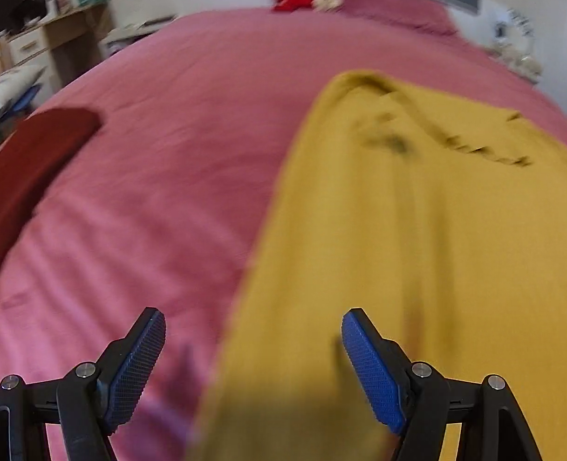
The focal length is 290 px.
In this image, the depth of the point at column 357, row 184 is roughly 212 mm.
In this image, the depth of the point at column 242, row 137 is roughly 252 mm.
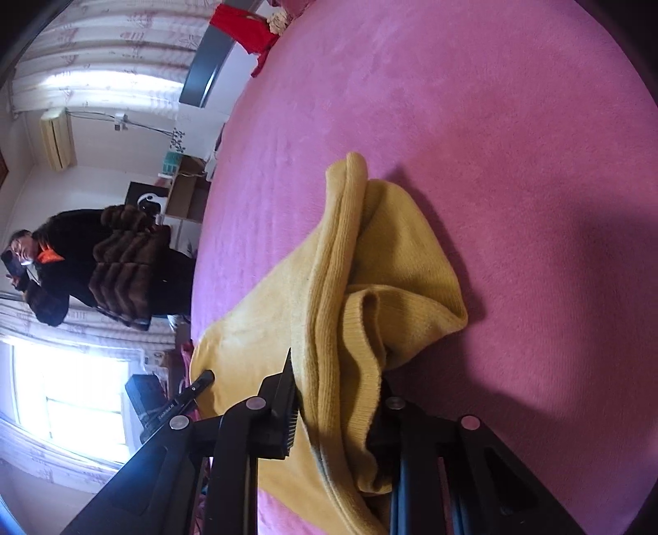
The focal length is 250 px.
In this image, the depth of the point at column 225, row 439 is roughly 58 mm.
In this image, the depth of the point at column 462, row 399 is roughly 90 mm.
